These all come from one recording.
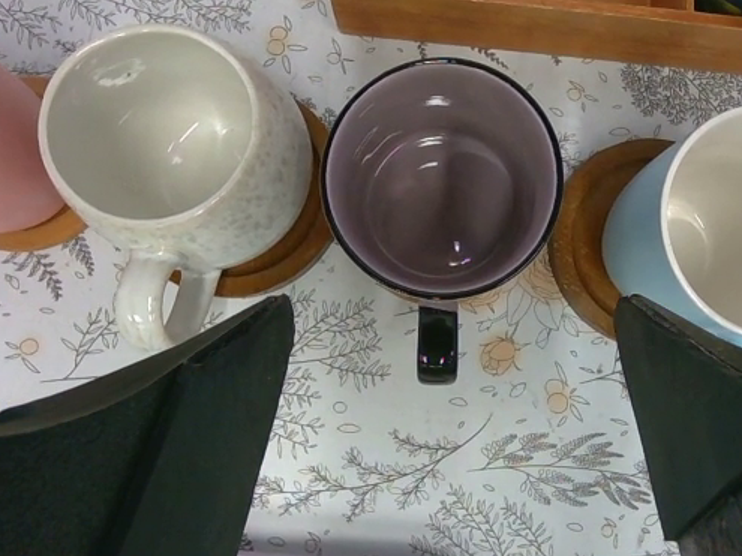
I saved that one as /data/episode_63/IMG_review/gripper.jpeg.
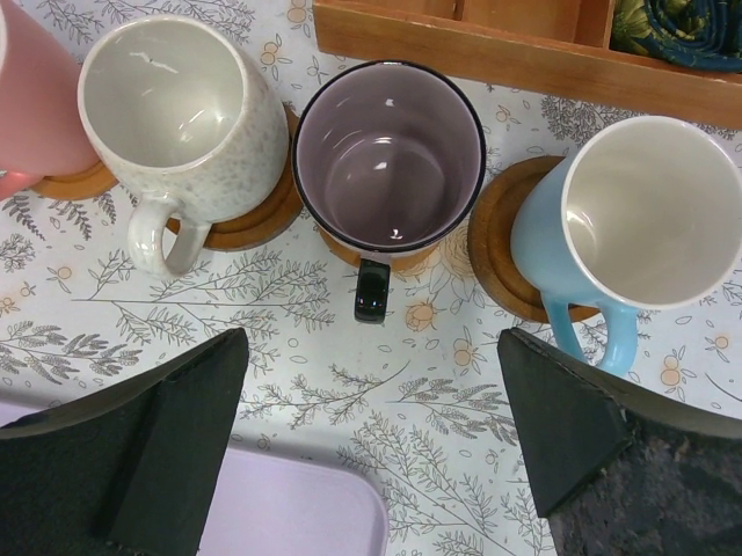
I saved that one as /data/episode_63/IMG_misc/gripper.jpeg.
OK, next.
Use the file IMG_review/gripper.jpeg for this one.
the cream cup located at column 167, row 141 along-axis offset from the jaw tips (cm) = 13
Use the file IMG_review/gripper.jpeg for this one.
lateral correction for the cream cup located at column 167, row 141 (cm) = 14 to the left
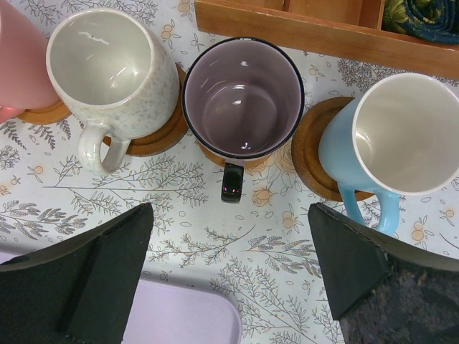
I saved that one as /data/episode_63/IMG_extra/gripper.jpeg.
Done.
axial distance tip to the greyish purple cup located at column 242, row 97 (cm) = 16
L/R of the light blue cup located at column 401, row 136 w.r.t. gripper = right
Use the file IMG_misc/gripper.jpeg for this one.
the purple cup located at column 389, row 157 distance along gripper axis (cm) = 16
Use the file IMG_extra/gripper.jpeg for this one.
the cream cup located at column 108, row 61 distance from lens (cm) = 25
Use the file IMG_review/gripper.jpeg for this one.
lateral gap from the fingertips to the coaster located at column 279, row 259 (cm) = 9 to the left
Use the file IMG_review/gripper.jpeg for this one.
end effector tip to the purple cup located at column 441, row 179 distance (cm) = 15
